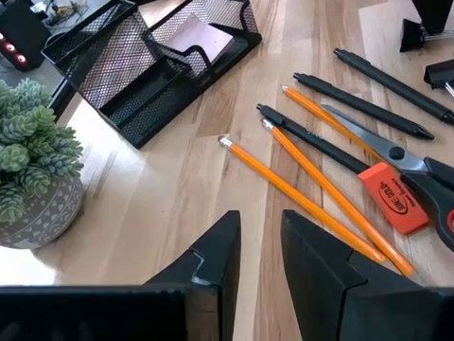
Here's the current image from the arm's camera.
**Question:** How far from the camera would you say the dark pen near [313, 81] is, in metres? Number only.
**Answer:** 0.30

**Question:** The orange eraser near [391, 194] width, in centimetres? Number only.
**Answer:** 2

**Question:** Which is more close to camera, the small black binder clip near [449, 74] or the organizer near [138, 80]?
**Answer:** small black binder clip

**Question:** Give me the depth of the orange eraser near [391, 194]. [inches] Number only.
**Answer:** 8

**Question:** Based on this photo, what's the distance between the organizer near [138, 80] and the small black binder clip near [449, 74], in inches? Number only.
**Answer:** 12

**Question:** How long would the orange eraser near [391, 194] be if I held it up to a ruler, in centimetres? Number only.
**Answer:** 5

